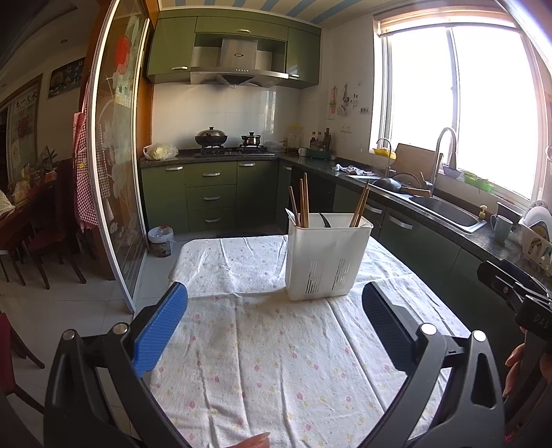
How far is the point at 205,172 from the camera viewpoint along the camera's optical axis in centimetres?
177.4

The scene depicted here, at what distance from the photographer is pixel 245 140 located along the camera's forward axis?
2033 millimetres

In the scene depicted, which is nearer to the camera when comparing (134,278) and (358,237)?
(358,237)

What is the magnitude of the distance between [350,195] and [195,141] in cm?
180.6

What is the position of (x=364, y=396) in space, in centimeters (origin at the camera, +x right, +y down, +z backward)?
(12.6, 23.8, -20.3)

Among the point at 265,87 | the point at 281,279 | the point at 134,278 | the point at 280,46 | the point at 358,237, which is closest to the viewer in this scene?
the point at 358,237

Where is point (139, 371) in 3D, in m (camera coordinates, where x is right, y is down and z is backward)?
(-0.051, 0.056, -0.054)

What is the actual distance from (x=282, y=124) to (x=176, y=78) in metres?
1.371

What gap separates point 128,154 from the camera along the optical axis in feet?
4.217

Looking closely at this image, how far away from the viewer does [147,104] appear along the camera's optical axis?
5.296 ft

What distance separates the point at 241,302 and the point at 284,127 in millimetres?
2461

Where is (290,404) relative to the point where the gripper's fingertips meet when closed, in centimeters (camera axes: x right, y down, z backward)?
(2.1, 19.7, -7.1)

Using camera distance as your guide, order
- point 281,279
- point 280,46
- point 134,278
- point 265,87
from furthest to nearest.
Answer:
point 265,87, point 280,46, point 134,278, point 281,279

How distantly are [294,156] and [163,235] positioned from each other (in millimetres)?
1445

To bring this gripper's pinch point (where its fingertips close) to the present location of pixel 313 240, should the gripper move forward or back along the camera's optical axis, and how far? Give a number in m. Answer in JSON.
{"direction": "forward", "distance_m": 0.201}

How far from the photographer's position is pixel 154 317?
76 mm

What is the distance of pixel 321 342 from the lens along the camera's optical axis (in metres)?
0.303

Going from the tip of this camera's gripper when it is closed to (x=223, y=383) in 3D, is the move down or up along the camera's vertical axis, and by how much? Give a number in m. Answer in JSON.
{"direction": "down", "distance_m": 0.181}

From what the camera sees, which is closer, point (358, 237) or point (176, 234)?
point (358, 237)

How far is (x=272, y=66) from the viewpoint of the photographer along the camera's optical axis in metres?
1.963

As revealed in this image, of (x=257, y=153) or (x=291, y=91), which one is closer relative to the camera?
(x=257, y=153)

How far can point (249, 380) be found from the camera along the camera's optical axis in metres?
0.234

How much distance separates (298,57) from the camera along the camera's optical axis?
5.627 ft

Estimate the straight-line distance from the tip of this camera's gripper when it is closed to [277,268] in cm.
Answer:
36.3

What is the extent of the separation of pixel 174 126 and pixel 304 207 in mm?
2234

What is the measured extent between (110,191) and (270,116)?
1.960 meters

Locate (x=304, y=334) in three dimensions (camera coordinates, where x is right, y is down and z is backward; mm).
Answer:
(51, 181, -319)
